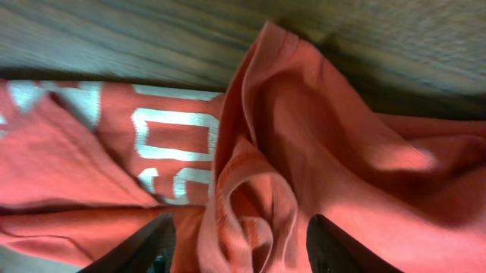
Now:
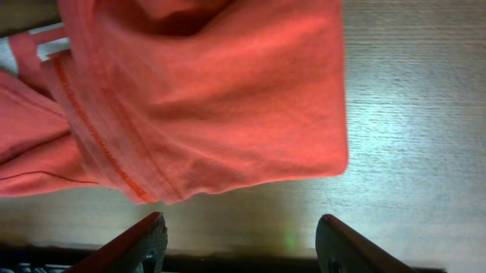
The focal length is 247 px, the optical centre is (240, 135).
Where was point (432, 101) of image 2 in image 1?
out of view
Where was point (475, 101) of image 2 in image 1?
out of view
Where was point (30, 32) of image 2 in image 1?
[136, 89]
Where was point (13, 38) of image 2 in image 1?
[109, 87]
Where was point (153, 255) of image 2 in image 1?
on the gripper
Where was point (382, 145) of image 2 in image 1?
out of view
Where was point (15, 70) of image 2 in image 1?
[93, 122]
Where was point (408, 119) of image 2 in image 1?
out of view
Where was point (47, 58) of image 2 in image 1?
[142, 124]
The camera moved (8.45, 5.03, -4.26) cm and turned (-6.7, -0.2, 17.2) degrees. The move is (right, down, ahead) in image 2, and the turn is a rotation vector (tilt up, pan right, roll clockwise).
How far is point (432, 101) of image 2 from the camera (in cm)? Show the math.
Match in image 1: out of view, so can't triangulate
Depth ≈ 18.7 cm
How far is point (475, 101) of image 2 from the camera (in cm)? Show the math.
Match in image 1: out of view, so can't triangulate
Depth ≈ 18.5 cm
